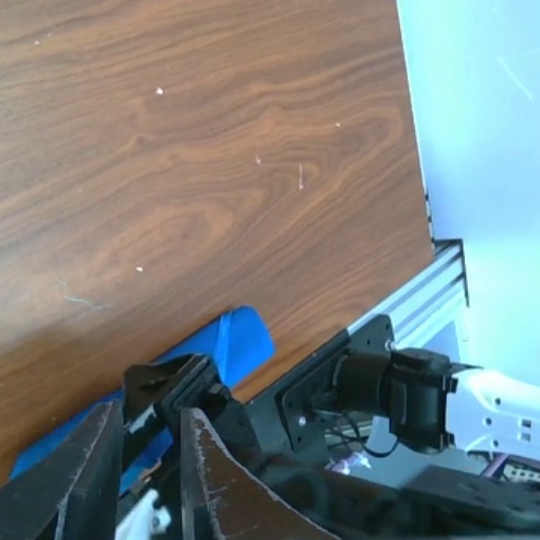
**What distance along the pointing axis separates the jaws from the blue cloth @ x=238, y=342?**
About 242mm, forward only.

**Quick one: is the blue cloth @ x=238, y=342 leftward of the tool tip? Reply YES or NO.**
NO

